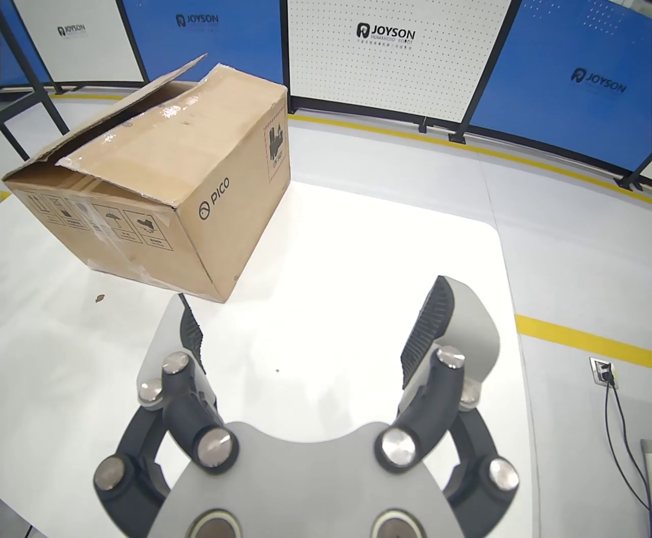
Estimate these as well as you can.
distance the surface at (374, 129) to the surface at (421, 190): 83 centimetres
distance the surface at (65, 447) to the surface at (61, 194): 26 centimetres
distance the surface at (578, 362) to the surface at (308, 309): 129 centimetres
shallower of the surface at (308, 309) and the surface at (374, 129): the surface at (308, 309)
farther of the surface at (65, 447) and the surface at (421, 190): the surface at (421, 190)
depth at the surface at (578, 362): 94 centimetres
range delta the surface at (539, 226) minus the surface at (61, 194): 118 centimetres
